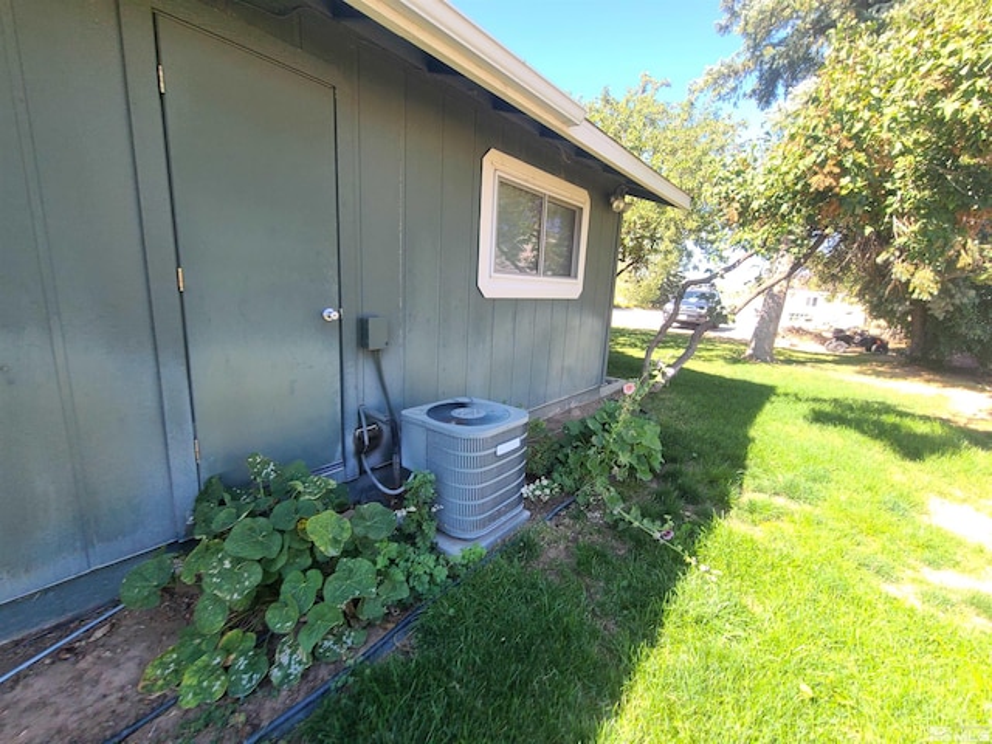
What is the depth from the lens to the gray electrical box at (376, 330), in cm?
231.4
